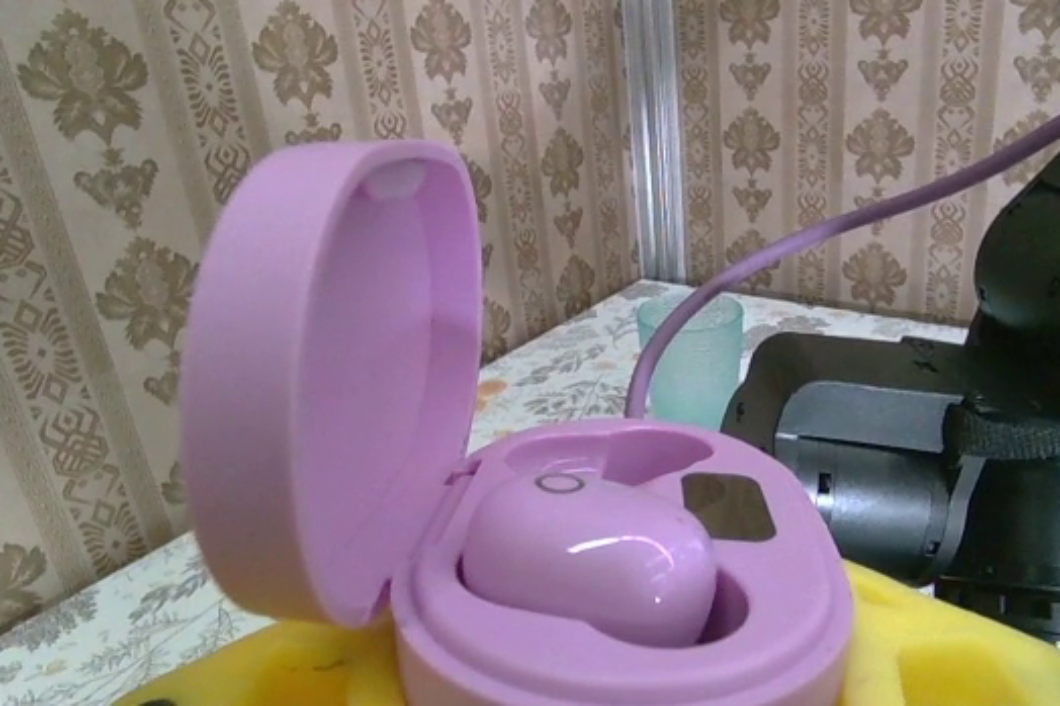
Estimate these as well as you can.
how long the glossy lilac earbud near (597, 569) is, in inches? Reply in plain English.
Estimated 0.8 inches.

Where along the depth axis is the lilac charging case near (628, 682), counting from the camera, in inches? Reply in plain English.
It's about 2.0 inches away.

